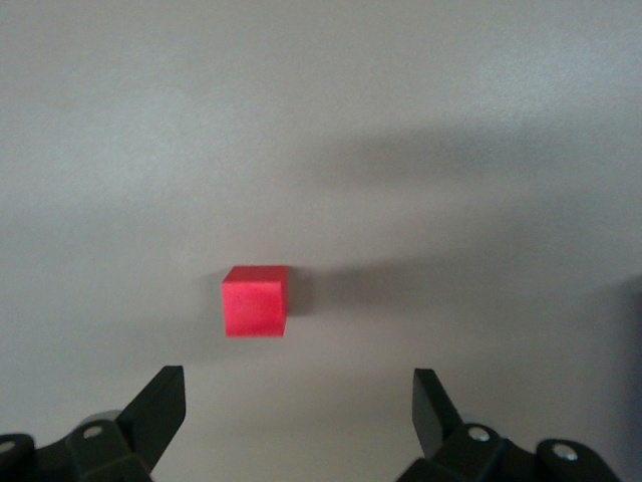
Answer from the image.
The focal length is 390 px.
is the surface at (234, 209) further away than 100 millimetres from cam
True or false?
true
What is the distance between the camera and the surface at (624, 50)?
around 221 millimetres
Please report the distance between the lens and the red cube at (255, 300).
around 213 millimetres
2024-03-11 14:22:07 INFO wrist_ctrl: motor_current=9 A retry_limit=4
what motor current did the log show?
The log shows a motor current of 9 A.
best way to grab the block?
Center it between the fingers, grip opposite sides
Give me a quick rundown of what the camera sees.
A single red cube sits on a plain, light grey surface with soft shadows across it. Two black gripper fingers poke in from the bottom left and bottom right corners. The rest of the surface is clear.
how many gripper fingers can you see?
two fingers
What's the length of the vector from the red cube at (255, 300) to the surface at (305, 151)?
around 94 millimetres
